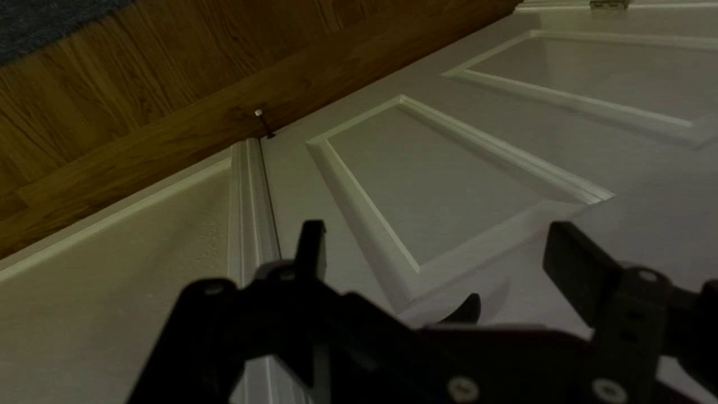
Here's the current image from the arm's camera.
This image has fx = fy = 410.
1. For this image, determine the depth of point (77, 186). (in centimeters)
Its depth is about 114.5 centimeters.
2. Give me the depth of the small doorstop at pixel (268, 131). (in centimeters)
121.4 centimeters.
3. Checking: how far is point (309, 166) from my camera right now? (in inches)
Maybe 34.8 inches.
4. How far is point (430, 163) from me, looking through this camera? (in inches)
27.0 inches, roughly.
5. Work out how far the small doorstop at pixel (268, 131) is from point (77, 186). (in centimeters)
Looks like 54.5 centimeters.
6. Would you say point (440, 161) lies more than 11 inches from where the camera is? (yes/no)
Yes.
